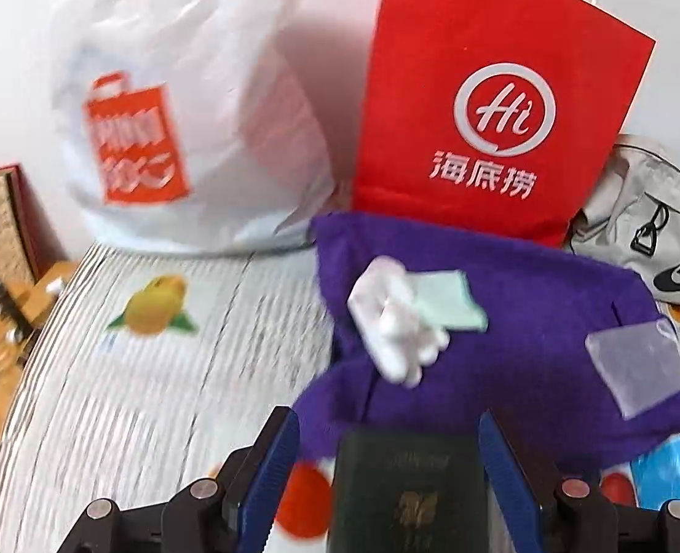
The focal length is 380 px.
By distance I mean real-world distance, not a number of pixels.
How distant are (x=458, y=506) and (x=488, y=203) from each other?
0.268m

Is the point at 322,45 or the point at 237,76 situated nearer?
the point at 237,76

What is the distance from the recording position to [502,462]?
0.080 metres

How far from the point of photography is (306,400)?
211 millimetres

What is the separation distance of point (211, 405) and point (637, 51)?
0.431m

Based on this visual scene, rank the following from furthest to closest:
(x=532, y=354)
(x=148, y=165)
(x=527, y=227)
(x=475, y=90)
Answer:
(x=527, y=227), (x=532, y=354), (x=475, y=90), (x=148, y=165)

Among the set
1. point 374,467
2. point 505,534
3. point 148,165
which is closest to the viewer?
point 374,467

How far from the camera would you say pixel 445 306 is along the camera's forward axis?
0.295 meters

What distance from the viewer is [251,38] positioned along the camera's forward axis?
19.0 centimetres

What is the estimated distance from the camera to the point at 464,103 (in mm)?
269

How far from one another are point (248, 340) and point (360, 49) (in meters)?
0.299

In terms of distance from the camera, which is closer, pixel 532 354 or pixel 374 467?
pixel 374 467

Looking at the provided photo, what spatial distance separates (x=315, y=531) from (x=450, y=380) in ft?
0.475

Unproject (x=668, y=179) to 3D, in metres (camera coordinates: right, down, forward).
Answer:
(0.344, -0.119, 0.282)

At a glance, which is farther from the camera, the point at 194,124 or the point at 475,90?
the point at 475,90

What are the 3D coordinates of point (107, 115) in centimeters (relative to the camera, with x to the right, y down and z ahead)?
(-16.3, -11.4, 20.8)

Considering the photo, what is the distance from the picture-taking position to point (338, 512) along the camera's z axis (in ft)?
0.495

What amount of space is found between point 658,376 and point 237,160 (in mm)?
396

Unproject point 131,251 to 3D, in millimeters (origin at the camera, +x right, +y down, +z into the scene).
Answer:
(-204, -29, 328)

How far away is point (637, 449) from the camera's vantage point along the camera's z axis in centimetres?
19.6

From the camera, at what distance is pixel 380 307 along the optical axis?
0.243m

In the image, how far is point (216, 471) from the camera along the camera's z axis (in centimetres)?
20.9

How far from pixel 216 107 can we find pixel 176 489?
237mm
